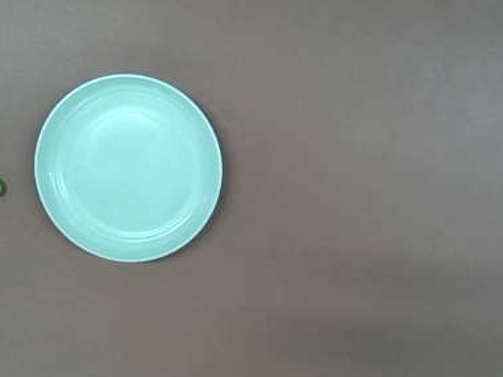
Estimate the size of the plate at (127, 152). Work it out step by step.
Actual size ≈ 19.8 cm
Edge pixels: (44, 125), (212, 210)
Apparent size = √((212 − 44)² + (210 − 125)²) = 188 px
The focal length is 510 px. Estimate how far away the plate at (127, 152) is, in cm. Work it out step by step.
Depth = focal length × actual size / apparent size = 510 × 19.8 / 188 = 53.7 cm
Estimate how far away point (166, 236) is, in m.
0.567
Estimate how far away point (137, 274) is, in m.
0.588
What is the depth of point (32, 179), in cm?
56.8
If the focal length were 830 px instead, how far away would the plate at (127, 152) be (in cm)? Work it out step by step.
Depth = focal length × actual size / apparent size = 830 × 19.8 / 188 = 87.4 cm
